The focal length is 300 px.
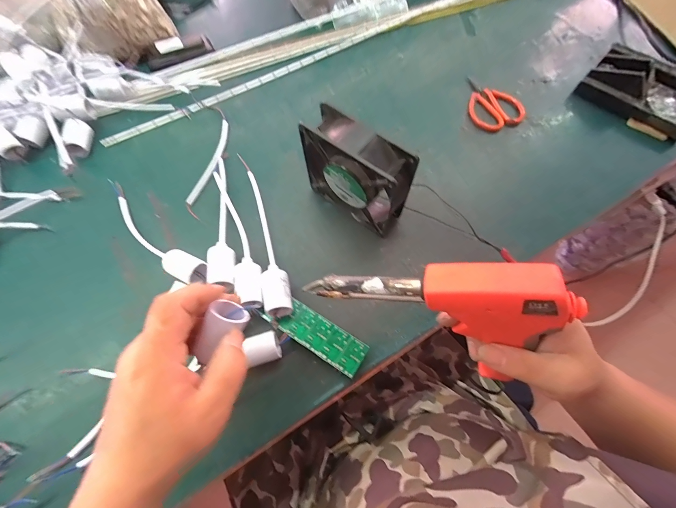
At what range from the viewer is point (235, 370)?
7.81 inches

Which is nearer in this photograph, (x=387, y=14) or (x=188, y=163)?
(x=188, y=163)

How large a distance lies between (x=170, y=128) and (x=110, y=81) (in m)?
0.109

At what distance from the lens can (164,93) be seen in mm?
457

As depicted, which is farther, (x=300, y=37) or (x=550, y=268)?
(x=300, y=37)

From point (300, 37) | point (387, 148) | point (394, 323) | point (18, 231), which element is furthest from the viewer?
point (300, 37)

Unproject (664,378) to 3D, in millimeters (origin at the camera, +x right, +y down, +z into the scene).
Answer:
(1503, 571, 1361)

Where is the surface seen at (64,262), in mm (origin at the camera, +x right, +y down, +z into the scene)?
(-339, 11, 366)

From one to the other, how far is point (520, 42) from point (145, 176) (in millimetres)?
633

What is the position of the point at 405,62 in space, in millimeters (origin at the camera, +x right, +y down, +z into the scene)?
(116, -327, 505)

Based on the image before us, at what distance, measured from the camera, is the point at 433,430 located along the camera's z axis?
309 millimetres

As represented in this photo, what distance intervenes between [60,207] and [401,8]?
0.644 meters

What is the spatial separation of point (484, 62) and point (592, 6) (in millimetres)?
306

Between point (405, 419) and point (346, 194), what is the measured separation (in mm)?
271

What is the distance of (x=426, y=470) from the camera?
0.873 ft

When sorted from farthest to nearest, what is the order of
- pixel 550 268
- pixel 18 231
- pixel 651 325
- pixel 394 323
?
pixel 651 325
pixel 18 231
pixel 394 323
pixel 550 268

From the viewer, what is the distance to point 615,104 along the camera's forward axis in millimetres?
433

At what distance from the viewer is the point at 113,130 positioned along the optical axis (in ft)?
1.450

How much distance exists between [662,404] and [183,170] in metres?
0.588

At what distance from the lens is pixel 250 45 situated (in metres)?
0.507

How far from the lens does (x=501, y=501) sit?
19.9 cm

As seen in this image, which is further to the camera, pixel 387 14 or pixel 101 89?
pixel 387 14

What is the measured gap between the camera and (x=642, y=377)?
140.5 centimetres
